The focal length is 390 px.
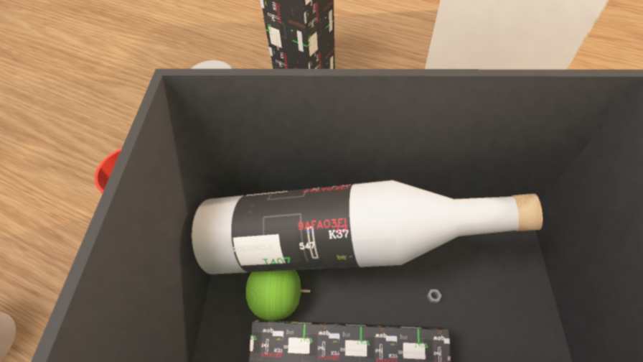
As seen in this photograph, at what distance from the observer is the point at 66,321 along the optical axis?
0.218m

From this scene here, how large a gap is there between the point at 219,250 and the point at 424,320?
0.228 metres

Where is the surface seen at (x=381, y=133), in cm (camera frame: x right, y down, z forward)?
(5.7, -4.6, 37.2)

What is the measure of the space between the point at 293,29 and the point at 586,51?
49.6cm

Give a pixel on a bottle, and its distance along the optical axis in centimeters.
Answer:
(344, 226), 32.6 centimeters

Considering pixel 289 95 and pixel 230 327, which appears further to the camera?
pixel 230 327

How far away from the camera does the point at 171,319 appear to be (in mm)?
352

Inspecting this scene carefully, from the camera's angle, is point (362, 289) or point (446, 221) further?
point (362, 289)

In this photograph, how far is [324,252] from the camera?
33.5 cm

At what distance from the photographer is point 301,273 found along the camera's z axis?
1.478 feet

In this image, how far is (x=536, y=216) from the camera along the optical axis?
311 millimetres

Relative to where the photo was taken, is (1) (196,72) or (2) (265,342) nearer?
(1) (196,72)

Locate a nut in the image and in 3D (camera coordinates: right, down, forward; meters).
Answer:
(435, 292), at (0.125, 0.123, 0.428)

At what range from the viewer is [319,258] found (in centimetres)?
34.0

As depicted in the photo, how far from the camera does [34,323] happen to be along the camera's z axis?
1.424 ft

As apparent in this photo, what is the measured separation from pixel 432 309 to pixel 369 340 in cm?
9.5

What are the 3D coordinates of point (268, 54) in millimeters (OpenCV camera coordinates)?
(-93, -220, 675)

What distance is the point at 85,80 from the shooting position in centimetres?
65.8
